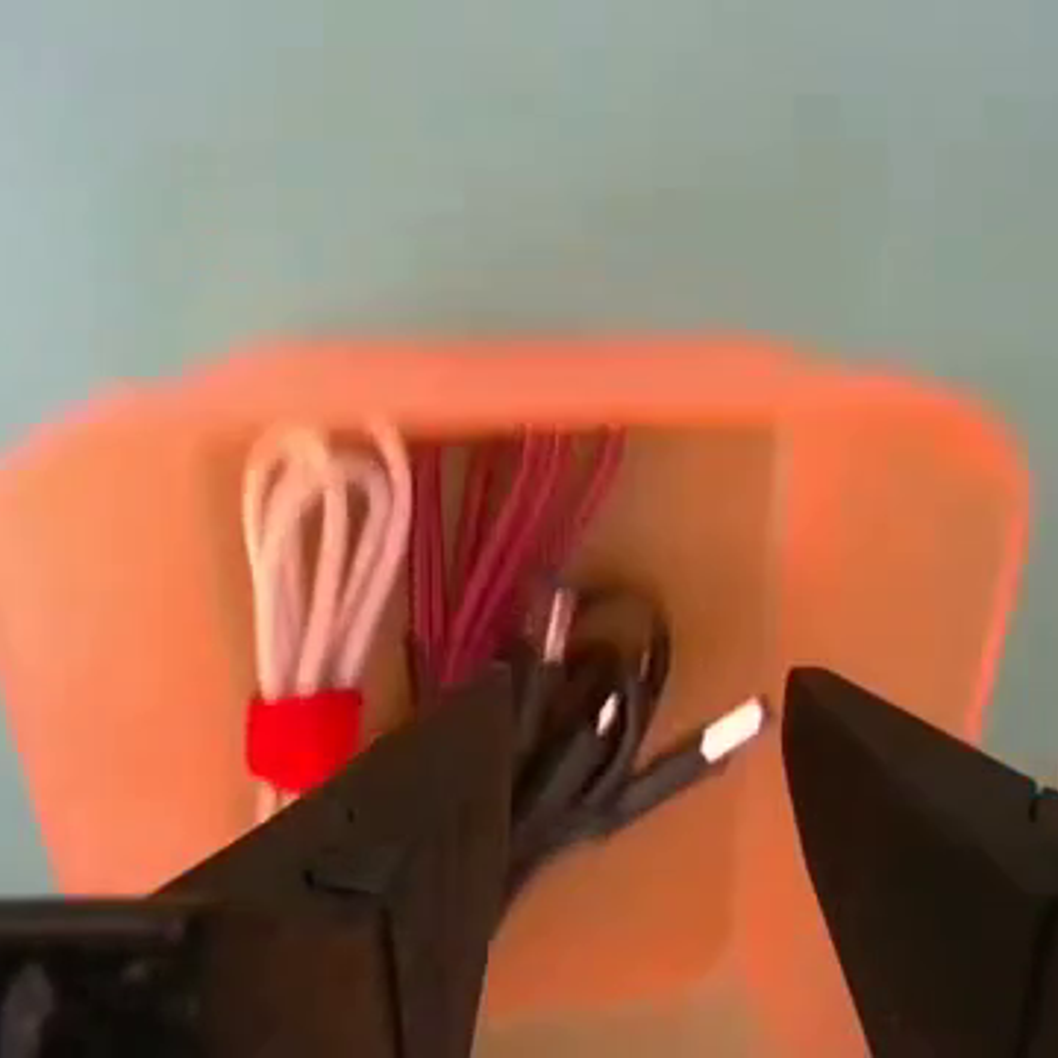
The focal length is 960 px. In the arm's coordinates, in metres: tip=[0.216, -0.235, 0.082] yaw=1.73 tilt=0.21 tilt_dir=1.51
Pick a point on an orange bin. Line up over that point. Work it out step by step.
Orange bin: at (498, 468)
Going straight down, the gripper lands at: (535, 475)
Error right in the image ≈ -0.007 m
Error up in the image ≈ 0.000 m
Image right, in the arm's axes = (cos(yaw), sin(yaw)) = (cos(1.73), sin(1.73)) = (-0.159, 0.987)
Image up, in the arm's axes = (-sin(yaw), cos(yaw)) = (-0.987, -0.159)
Move = error right × image right + error up × image up = -0.007 × (-0.159, 0.987) + 0.000 × (-0.987, -0.159) = (0.001, -0.007) m
New position = tip + move = (0.216, -0.235) + (0.001, -0.007) = (0.217, -0.242) m
Distance to move = √(0.001² + (-0.007)²) = 0.007 m
Lined up before moving (within 0.02 m)? 0.007 < 0.02, so yes
